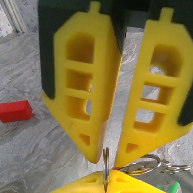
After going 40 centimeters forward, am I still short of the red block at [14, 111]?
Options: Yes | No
No
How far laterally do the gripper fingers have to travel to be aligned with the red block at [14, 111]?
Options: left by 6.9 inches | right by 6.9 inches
left by 6.9 inches
